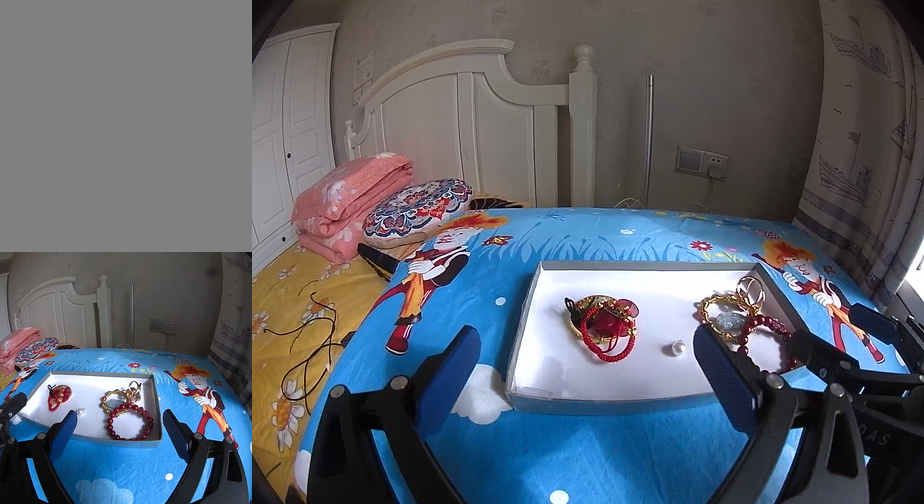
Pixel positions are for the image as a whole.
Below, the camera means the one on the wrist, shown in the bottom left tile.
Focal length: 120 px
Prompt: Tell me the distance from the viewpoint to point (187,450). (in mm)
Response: approx. 61 millimeters

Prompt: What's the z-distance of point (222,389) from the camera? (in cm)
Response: approx. 29.2 centimeters

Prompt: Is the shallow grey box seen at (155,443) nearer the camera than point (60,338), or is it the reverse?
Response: the shallow grey box seen at (155,443)

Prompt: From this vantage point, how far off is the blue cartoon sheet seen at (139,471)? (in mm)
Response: approx. 139 millimeters

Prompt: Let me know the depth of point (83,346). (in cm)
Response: approx. 90.1 centimeters

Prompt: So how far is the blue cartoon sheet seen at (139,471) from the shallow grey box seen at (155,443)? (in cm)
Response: approx. 5.2 centimeters

